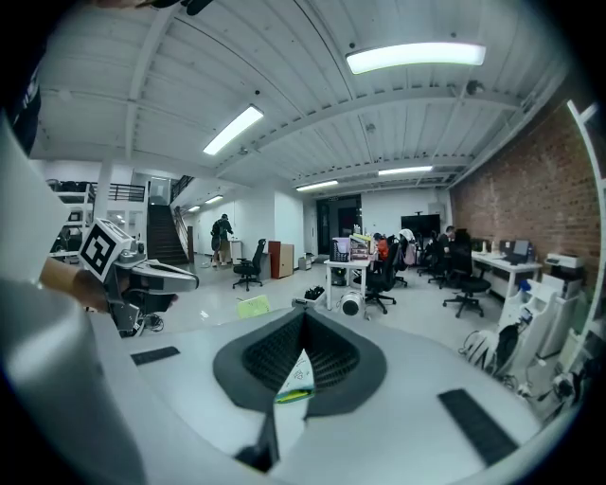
Between the spot at (367, 303) and the spot at (361, 305), the greater distance from the camera belongs to the spot at (367, 303).
Of the spot at (371, 149) and the spot at (289, 244), the camera is closer to the spot at (371, 149).
The photo places the spot at (188, 322) at a depth of 1.5 metres.
Depth comparison of the spot at (334, 134) and the spot at (299, 113): the farther is the spot at (334, 134).
